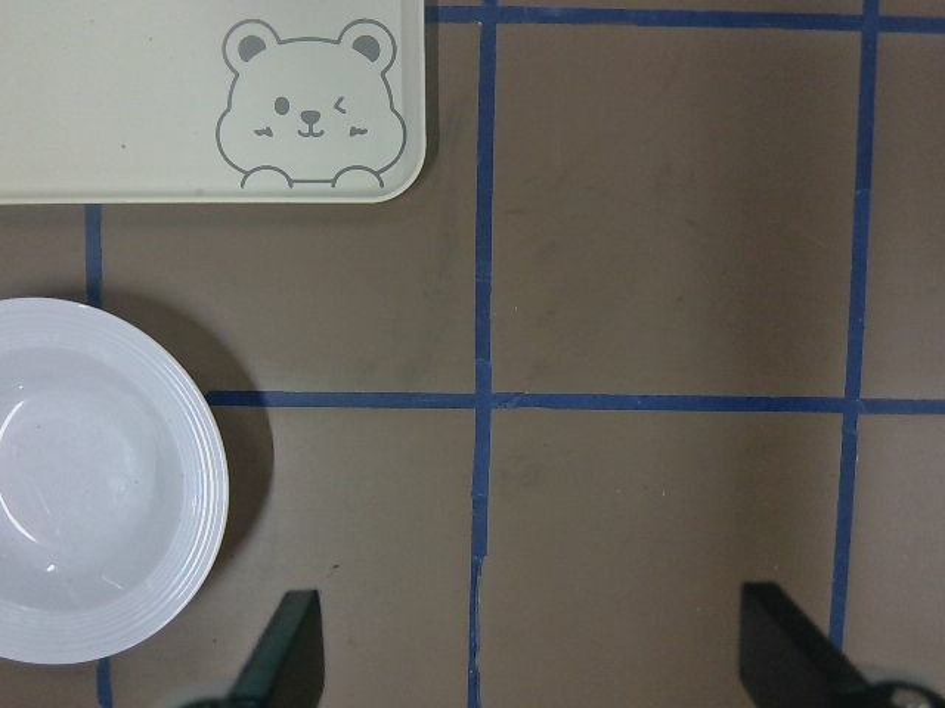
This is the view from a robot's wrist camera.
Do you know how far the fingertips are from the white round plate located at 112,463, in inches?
14 inches.

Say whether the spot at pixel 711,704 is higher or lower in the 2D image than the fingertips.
Lower.

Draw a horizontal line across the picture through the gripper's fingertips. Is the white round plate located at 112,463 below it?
No.

